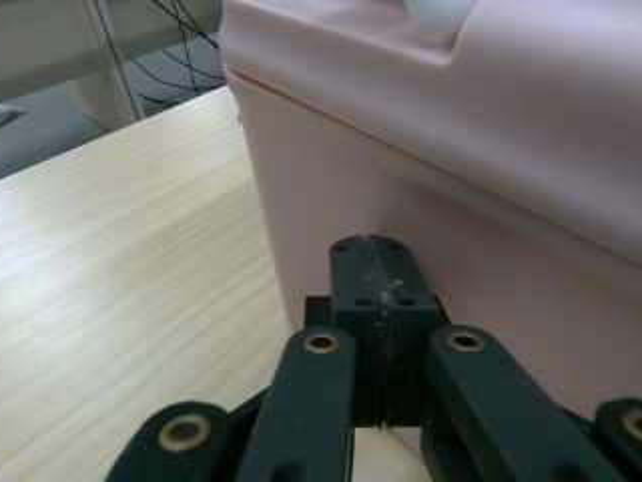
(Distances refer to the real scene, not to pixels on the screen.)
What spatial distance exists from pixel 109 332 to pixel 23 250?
3.93 inches

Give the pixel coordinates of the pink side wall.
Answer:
(548, 250)

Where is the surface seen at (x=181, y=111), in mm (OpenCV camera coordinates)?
(-125, -117, 395)

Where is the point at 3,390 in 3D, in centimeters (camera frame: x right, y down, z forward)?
(-14.0, 6.6, 19.4)

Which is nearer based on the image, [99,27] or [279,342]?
[279,342]

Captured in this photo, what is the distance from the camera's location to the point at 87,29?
1.283m

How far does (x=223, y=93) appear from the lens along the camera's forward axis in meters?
0.417

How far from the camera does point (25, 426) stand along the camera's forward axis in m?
0.180

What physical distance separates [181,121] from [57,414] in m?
0.264

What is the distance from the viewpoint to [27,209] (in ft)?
0.968

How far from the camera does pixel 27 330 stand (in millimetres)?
218

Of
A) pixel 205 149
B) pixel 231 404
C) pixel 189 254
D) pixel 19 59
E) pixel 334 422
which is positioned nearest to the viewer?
pixel 334 422

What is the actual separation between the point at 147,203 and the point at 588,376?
272 mm

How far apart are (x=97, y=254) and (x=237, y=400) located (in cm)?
13.5

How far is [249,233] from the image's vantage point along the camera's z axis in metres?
0.262

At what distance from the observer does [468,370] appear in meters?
0.063

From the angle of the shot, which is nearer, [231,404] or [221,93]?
[231,404]

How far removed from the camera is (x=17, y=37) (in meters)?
1.178
